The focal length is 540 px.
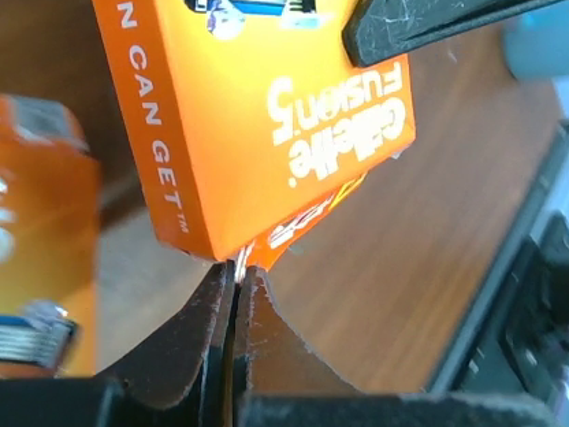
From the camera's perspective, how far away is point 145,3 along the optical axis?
11.0cm

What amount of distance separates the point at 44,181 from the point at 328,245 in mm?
180

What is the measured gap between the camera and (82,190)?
188 mm

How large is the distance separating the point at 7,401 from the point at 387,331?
0.337m

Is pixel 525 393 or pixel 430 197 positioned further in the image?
pixel 525 393

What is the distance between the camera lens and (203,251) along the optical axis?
0.428 ft

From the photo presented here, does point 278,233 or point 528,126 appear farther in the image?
point 528,126

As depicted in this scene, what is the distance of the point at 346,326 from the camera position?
32.4 centimetres

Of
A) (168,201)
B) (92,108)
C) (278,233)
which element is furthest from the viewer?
(92,108)

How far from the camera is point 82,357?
18.5 centimetres

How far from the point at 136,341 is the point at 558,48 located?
0.474m

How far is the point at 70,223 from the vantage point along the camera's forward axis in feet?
0.605

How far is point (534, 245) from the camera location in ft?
1.740

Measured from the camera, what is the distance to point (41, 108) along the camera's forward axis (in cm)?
19.8

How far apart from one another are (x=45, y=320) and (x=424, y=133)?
1.037 feet

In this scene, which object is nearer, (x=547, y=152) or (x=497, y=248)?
(x=497, y=248)

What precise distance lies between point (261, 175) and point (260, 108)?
0.017 m

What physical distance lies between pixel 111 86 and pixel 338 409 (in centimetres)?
21.8

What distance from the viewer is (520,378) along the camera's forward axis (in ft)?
1.555

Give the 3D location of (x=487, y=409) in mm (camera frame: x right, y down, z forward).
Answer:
(13, 12, 34)

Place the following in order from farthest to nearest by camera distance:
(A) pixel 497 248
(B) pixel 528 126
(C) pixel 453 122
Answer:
(B) pixel 528 126
(A) pixel 497 248
(C) pixel 453 122

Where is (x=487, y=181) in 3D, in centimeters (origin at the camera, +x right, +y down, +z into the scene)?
(18.3, -2.9, 48.5)

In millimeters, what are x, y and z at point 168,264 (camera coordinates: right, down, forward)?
(-52, 23, 240)
